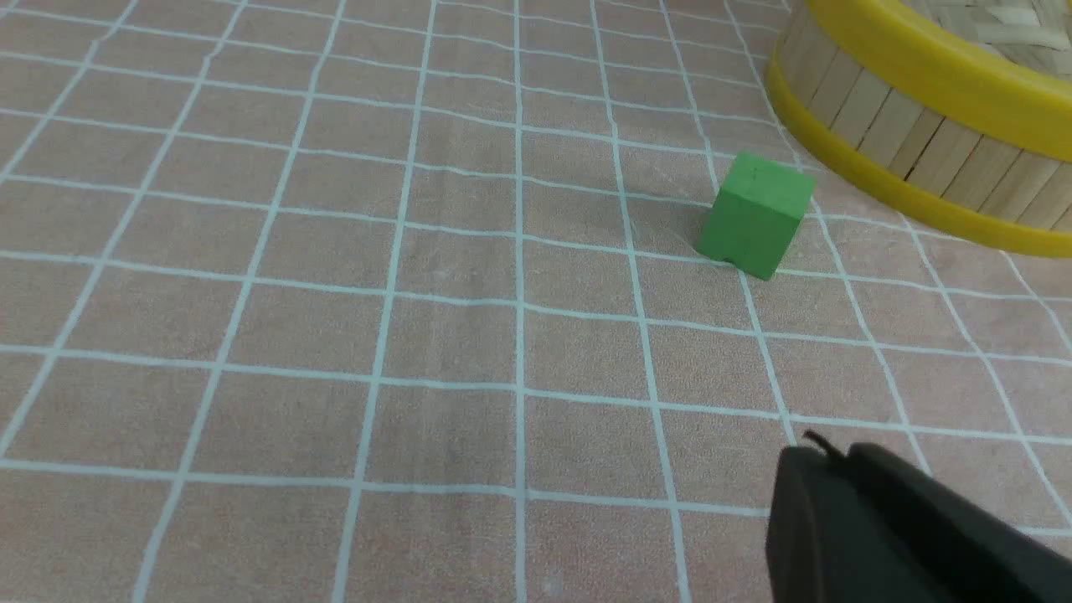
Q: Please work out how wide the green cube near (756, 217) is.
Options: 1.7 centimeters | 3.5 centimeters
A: 3.5 centimeters
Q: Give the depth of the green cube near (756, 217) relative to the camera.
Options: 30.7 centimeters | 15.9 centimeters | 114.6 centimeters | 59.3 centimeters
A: 30.7 centimeters
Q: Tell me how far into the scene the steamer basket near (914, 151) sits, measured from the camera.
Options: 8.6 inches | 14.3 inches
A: 14.3 inches
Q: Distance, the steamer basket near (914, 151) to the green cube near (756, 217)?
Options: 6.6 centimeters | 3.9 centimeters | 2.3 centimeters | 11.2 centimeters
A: 11.2 centimeters
